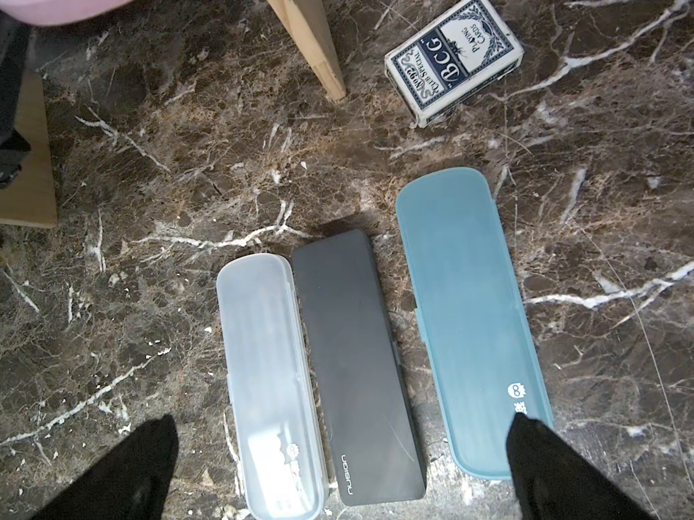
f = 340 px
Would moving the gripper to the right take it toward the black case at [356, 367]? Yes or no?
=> yes
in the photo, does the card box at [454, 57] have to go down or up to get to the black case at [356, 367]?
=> down
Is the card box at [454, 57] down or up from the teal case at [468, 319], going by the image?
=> up
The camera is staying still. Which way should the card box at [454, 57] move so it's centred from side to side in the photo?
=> left
